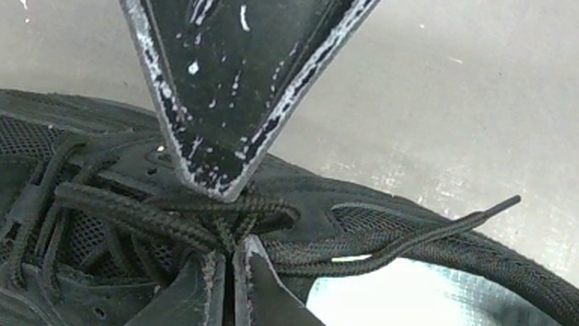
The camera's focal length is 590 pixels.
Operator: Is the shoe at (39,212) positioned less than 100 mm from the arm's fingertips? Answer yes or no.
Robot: Yes
